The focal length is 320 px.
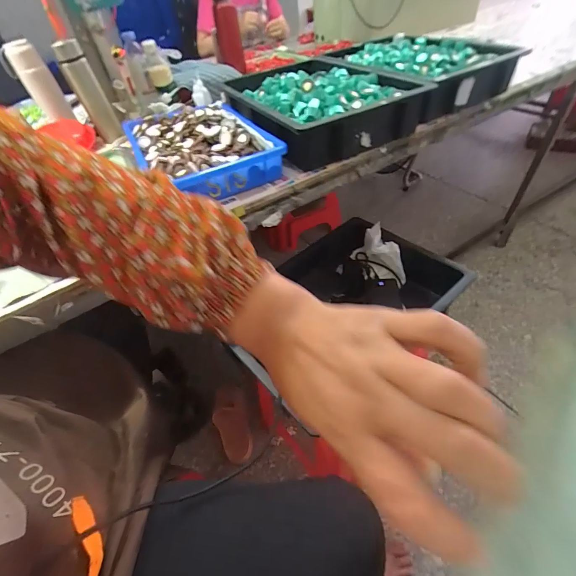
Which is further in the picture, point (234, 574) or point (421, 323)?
point (234, 574)

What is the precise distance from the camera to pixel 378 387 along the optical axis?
0.151 meters

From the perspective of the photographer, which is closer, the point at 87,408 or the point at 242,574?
the point at 242,574

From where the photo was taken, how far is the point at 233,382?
3.981ft

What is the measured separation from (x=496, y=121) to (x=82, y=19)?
252.5cm

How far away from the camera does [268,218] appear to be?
626 millimetres

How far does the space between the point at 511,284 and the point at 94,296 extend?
159.8cm

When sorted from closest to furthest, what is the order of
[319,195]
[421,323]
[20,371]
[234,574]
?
[421,323]
[234,574]
[20,371]
[319,195]

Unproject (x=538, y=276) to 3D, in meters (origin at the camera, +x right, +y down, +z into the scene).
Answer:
(1.109, -0.049, 1.429)

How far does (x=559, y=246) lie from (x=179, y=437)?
177.1cm

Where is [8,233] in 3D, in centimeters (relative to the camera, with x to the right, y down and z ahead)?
(-19.1, -3.7, 22.0)

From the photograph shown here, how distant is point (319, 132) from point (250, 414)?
84.3cm

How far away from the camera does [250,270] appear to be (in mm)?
221

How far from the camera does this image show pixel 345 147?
0.671 m

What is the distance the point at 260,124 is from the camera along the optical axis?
0.662m

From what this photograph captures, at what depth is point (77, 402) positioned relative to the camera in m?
0.507

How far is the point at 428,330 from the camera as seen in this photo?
0.158 metres

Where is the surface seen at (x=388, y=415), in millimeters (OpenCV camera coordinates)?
(45, 57, 145)

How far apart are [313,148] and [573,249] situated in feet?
4.671

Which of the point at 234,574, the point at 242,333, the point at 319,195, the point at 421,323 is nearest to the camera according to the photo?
the point at 421,323

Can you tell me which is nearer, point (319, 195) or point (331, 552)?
point (331, 552)

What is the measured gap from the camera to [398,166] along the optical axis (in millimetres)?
2086

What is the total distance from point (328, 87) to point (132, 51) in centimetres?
58.1
